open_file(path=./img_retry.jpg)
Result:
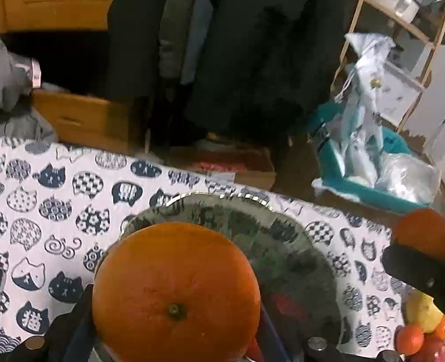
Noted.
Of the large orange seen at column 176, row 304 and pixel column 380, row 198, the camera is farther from pixel column 380, row 198.
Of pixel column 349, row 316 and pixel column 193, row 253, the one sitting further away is pixel column 349, row 316.
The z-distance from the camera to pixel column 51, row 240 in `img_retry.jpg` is 259 millimetres.
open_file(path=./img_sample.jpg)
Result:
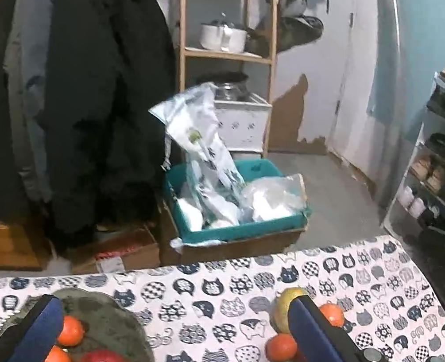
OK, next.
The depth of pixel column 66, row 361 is 248 millimetres.
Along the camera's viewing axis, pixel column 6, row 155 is 475 millimetres out.
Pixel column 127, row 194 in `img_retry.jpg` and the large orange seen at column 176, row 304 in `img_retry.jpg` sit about 263 millimetres from each other.
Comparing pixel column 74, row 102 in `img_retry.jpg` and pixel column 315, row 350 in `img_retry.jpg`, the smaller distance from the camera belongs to pixel column 315, row 350 in `img_retry.jpg`.
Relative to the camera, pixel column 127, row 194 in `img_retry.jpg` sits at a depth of 314 millimetres.
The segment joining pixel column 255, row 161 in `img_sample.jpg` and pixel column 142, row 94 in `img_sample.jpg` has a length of 435 millimetres.
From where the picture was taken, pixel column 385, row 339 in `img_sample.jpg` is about 381 millimetres away.
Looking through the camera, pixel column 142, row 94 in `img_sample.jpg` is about 578 millimetres away.
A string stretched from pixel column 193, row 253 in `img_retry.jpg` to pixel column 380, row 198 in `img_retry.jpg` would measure 561 millimetres.
